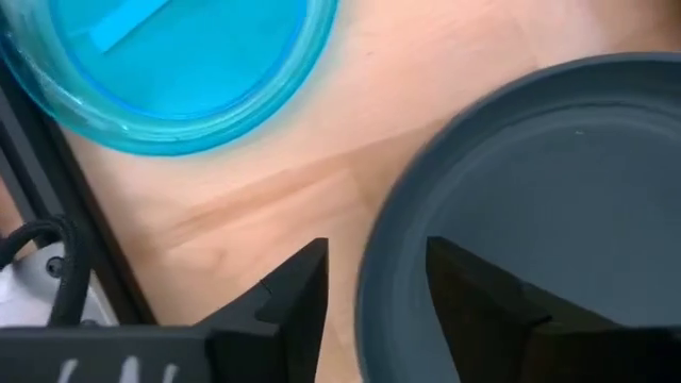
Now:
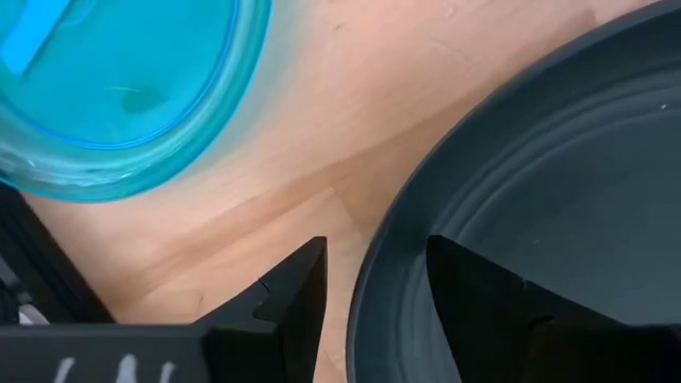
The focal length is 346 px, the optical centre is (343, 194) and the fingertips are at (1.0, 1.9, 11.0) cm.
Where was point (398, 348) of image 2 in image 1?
[390, 313]
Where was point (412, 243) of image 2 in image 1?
[404, 220]
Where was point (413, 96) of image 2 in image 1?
[415, 107]
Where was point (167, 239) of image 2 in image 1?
[201, 199]
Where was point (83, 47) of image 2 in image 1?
[165, 37]
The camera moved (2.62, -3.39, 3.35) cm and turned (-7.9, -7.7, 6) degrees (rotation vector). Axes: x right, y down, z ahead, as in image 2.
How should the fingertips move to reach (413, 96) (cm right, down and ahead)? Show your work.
In image 1: (415, 107)
Lens distortion: small
Corrected for the turn = (415, 107) rotated by (7.9, 7.7, -6) degrees = (457, 39)
Parallax in y = 39 - 96 = -57 px
Pixels from centre = 39 - 194 = -155 px
Depth = (focal length × move down - pixels from centre × move ahead) / parallax = (346 × (-3.39) - (-155) × 3.35) / (-57) = (-1172.94 - (-519.25)) / (-57) = -653.69 / (-57) = 11.5 cm
Right of the camera = (x - centre x) × depth / focal length = (413 - 343) × 11.5 / 346 = 2.3 cm
Down from the camera = (y - centre y) × depth / focal length = (96 - 194) × 11.5 / 346 = -3.3 cm
Offset = (right, down, depth) - fingertips = (2.3, -3.3, 11.5) - (1.0, 1.9, 11.0) = (1.3, -5.2, 0.5) cm
Would closing now pinch that exact spot? no
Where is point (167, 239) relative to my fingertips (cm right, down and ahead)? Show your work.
In image 1: (201, 199)
Lens distortion: small
Corrected for the turn = (201, 199) rotated by (7.9, 7.7, -6) degrees = (251, 164)
Parallax in x = 251 - 167 = 84 px
Pixels from centre = 251 - 343 = -92 px
Depth = (focal length × move right - pixels from centre × move ahead) / parallax = (346 × 2.62 - (-92) × 3.35) / 84 = (906.52 - (-308.2)) / 84 = 1214.72 / 84 = 14.5 cm
Right of the camera = (x - centre x) × depth / focal length = (167 - 343) × 14.5 / 346 = -7.4 cm
Down from the camera = (y - centre y) × depth / focal length = (239 - 194) × 14.5 / 346 = 1.9 cm
Offset = (right, down, depth) - fingertips = (-7.4, 1.9, 14.5) - (1.0, 1.9, 11.0) = (-8.4, 0.0, 3.5) cm
Would closing now pinch that exact spot? no
